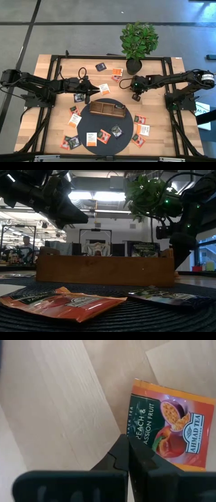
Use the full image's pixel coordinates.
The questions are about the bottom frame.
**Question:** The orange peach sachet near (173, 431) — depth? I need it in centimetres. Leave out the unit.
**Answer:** 11.9

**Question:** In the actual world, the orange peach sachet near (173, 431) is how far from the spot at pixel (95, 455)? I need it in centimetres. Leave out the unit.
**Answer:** 7.0

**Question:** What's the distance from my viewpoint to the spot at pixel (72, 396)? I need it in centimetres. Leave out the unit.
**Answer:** 13.3

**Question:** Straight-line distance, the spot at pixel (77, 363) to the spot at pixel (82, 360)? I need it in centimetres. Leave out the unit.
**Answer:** 0.5

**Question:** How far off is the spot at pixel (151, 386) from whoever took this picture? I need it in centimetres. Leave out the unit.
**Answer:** 11.8

